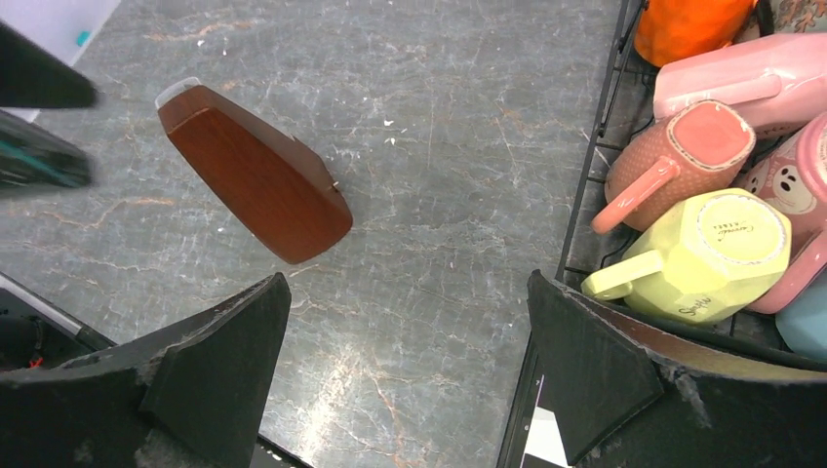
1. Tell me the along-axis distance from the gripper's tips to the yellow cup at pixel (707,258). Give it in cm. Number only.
6.7
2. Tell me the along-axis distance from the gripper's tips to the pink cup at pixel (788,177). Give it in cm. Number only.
11.8
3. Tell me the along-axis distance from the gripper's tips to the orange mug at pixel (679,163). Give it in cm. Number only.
13.8
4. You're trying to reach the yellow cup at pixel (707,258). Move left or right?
right
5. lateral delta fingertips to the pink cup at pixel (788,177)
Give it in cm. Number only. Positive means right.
24.5
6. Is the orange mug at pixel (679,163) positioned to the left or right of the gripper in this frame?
right
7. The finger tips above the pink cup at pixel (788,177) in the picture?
no
